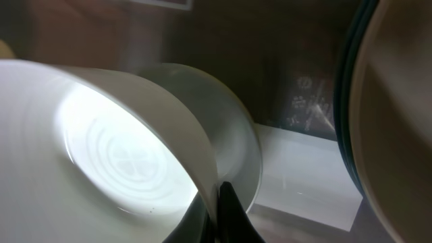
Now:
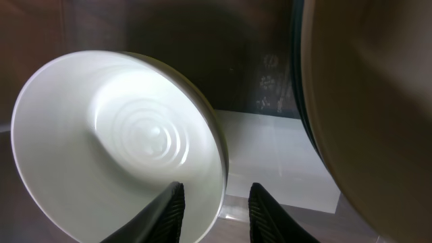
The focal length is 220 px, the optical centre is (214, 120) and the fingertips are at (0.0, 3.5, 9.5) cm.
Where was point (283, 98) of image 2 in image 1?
[312, 118]
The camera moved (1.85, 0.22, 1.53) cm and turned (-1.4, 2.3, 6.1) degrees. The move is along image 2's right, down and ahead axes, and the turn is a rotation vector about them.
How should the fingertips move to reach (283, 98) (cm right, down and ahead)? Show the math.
In image 1: (312, 118)
Lens distortion: small
Corrected for the turn = (312, 118) rotated by (1.4, -2.3, -6.1) degrees = (301, 103)
Shift in x = 301 - 283 = 18 px
Pixels from centre = 301 - 214 = 87 px
Depth = (focal length * move right - pixels from centre * move ahead) / shift = (220 * 1.85 - 87 * 1.53) / 18 = (407 - 133.11) / 18 = 273.89 / 18 = 15.2 cm
Right of the camera = (x - centre x) * depth / focal length = (283 - 214) * 15.2 / 220 = 4.8 cm
Down from the camera = (y - centre y) * depth / focal length = (98 - 120) * 15.2 / 220 = -1.5 cm
From the fingertips = (right, down, depth) - fingertips = (4.8, -1.5, 15.2) - (0.0, 3.5, 9.5) = (4.8, -5.0, 5.7) cm
Between the fingers? no
